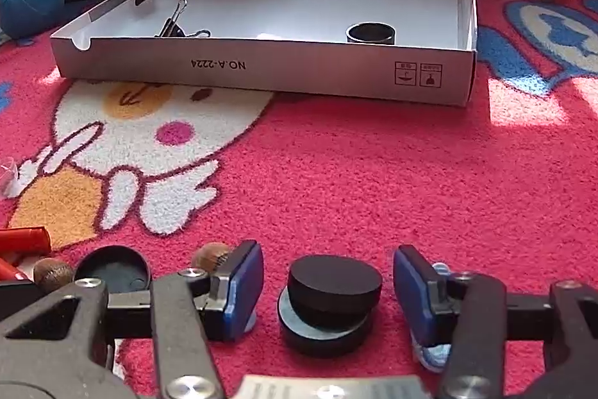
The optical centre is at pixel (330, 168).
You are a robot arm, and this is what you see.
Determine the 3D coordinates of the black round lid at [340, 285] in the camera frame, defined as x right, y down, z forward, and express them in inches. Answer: (0.1, 1.8, 5.5)
